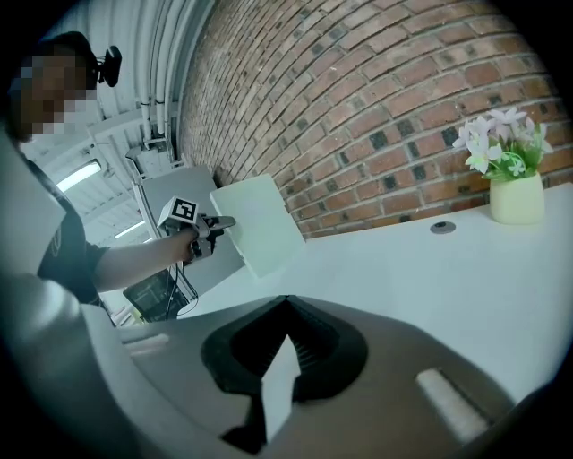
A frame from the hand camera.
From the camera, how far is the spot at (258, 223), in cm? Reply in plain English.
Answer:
Looks like 46 centimetres.
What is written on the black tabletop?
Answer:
The tabletop is white, not black, and no writing is visible on it.
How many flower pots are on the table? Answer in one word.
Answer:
One
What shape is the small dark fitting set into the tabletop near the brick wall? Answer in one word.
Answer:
Round
